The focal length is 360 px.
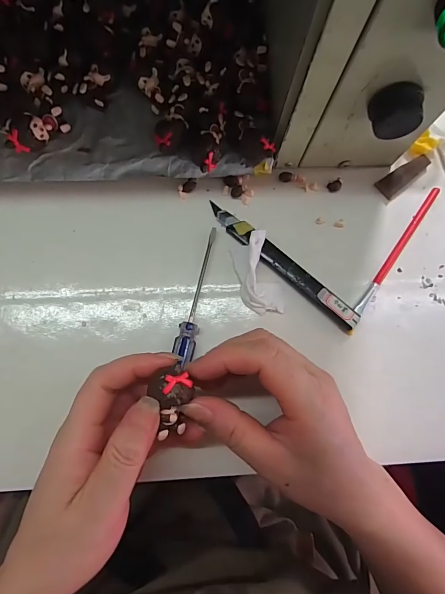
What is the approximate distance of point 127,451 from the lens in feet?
0.62

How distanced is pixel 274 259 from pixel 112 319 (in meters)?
0.13

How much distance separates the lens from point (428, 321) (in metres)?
0.29

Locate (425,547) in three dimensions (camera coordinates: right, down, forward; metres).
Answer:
(0.125, 0.154, 0.224)

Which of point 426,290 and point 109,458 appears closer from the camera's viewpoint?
point 109,458

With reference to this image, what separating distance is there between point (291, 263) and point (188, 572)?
0.800ft

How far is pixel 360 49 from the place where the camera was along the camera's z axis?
0.635 ft

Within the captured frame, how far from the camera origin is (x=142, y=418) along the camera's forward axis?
19.0cm

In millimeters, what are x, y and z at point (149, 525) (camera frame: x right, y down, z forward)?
(-67, 209, 334)

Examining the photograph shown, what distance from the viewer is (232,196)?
29.5 cm

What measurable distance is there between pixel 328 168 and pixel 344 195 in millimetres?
27

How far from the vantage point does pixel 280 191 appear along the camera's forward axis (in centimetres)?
30.0

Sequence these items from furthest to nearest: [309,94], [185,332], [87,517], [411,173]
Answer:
1. [411,173]
2. [185,332]
3. [309,94]
4. [87,517]

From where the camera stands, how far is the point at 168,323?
0.900 feet

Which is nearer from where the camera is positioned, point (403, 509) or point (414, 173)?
point (403, 509)

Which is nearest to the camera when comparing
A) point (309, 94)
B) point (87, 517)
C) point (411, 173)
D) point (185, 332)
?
point (87, 517)

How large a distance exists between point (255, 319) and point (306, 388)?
0.313 ft

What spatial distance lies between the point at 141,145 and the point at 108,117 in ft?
0.12

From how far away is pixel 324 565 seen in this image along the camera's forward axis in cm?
34.7

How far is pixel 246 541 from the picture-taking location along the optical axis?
30.7 cm

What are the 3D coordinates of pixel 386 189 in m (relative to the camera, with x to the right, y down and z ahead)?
(0.135, -0.089, 0.301)

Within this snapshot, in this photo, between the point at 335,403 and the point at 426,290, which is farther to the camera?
the point at 426,290

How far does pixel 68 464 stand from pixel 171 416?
58 mm
